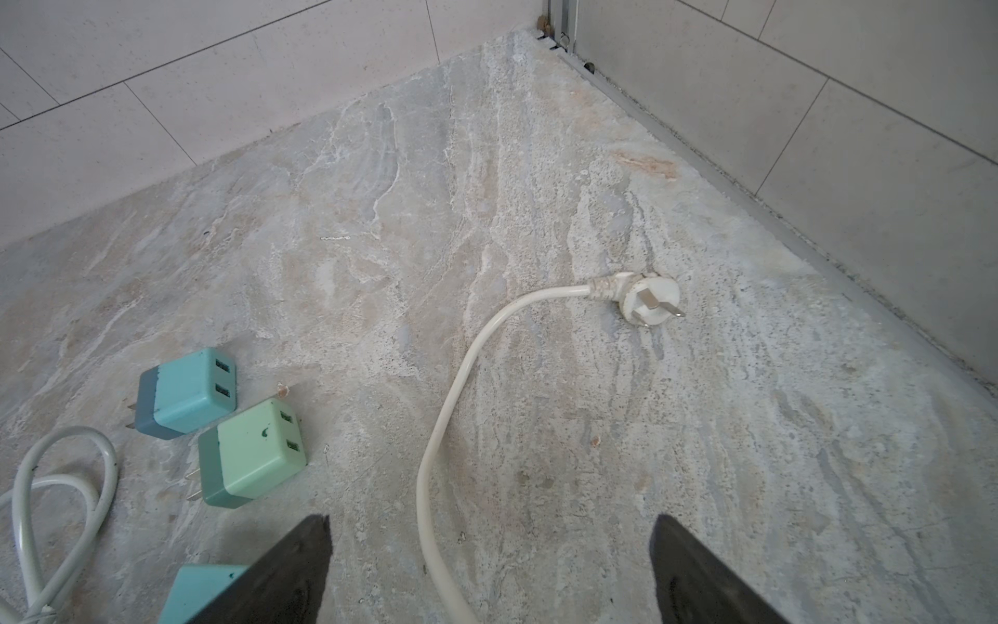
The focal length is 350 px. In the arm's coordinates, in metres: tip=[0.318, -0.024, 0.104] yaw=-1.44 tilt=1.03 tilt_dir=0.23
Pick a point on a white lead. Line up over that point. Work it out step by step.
White lead: at (432, 459)
Where the gripper would land: (510, 549)
Gap right in the picture ≈ -0.037 m
Gap up in the picture ≈ 0.039 m
Picture right, in the arm's axes = (cos(yaw), sin(yaw)) = (cos(-1.44), sin(-1.44)) = (0.130, -0.991)
Picture up, in the arm's axes = (-sin(yaw), cos(yaw)) = (0.991, 0.130)
Move = gap right × picture right + gap up × picture up = -0.037 × (0.130, -0.991) + 0.039 × (0.991, 0.130) = (0.034, 0.042) m
Target = tip + move = (0.318, -0.024) + (0.034, 0.042) = (0.352, 0.018) m
Distance to move = √(0.034² + 0.042²) = 0.054 m
Already lined up (within 0.02 m)? 0.054 ≥ 0.02, so no
